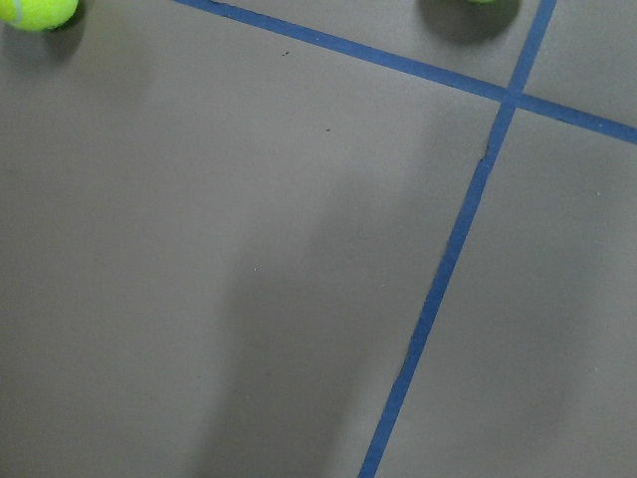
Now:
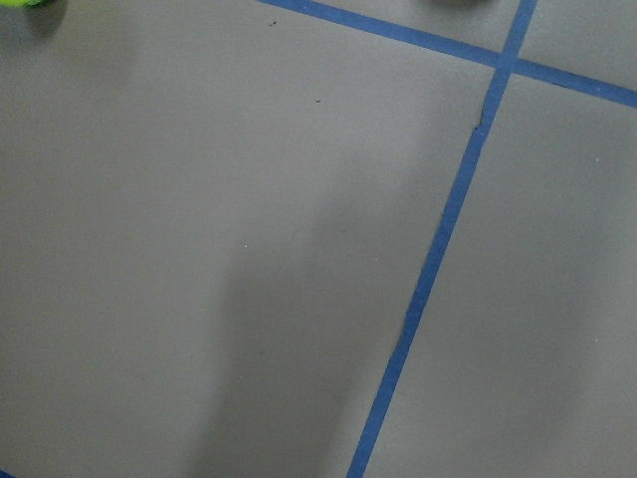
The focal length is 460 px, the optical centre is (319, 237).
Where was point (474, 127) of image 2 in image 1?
[479, 159]
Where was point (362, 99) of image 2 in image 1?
[371, 129]
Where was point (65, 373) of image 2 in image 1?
[73, 391]
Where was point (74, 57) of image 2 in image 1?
[90, 80]
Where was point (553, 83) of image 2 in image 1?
[557, 118]
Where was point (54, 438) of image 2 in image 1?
[60, 455]
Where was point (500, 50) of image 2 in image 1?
[505, 85]
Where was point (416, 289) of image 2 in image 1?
[421, 315]
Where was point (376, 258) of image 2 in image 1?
[383, 284]
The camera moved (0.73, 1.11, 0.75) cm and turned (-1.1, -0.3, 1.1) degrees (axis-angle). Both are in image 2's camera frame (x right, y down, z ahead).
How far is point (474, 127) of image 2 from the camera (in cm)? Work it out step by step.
In image 1: (479, 159)
Lens distortion: small
Corrected for the turn = (479, 159) rotated by (1.1, 0.3, -1.1) degrees = (481, 147)
Parallax in y = 147 - 127 = 20 px
Pixels from centre = 147 - 237 = -90 px
Depth = (focal length * move down - pixels from centre * move ahead) / parallax = (460 * 1.11 - (-90) * 0.75) / 20 = (510.6 - (-67.5)) / 20 = 578.1 / 20 = 28.9 cm
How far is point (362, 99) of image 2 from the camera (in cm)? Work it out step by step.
In image 1: (371, 129)
Lens distortion: small
Corrected for the turn = (371, 129) rotated by (1.1, 0.3, -1.1) degrees = (372, 119)
Parallax in y = 119 - 99 = 20 px
Pixels from centre = 119 - 237 = -118 px
Depth = (focal length * move down - pixels from centre * move ahead) / parallax = (460 * 1.11 - (-118) * 0.75) / 20 = (510.6 - (-88.5)) / 20 = 599.1 / 20 = 30.0 cm
